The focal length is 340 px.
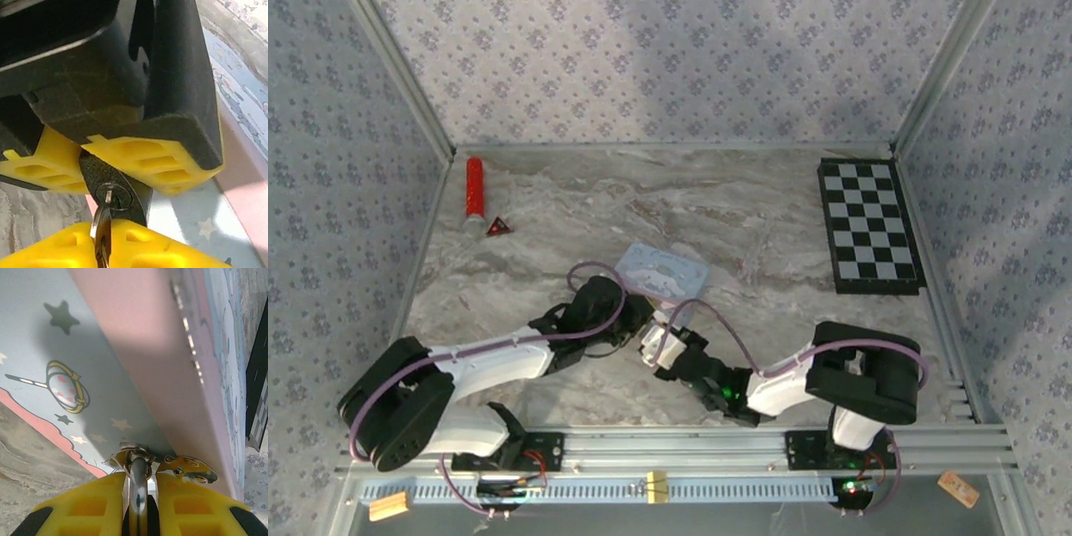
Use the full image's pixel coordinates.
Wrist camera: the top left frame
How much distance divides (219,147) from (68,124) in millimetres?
41

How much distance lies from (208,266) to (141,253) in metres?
0.014

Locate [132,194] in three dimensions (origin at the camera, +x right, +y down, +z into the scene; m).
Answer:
(-0.001, 0.017, 0.096)

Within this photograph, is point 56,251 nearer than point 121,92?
No

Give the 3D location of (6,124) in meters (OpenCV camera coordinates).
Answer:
(-0.027, -0.002, 0.069)

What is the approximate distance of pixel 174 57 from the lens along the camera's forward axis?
0.070 m

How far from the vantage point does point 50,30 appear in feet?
0.166

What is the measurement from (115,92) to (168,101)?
0.013 m

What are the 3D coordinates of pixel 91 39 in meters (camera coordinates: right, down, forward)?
(-0.006, -0.013, 0.045)

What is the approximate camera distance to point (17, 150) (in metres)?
0.076

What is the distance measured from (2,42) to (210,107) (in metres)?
0.049

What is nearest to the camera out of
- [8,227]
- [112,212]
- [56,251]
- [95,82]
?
[95,82]

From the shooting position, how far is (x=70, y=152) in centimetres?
9.1

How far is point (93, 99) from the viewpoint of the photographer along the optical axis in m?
0.054

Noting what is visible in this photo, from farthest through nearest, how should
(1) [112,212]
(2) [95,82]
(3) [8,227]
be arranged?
1. (3) [8,227]
2. (1) [112,212]
3. (2) [95,82]

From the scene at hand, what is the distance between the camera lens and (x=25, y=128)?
0.075 meters

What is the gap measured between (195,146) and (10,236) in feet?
0.407

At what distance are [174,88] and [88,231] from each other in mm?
43

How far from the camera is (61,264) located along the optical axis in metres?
0.072

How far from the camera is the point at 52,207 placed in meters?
0.184

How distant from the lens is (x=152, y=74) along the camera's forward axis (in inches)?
2.66

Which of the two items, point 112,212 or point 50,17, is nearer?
point 50,17

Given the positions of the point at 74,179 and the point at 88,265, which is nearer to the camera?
the point at 88,265
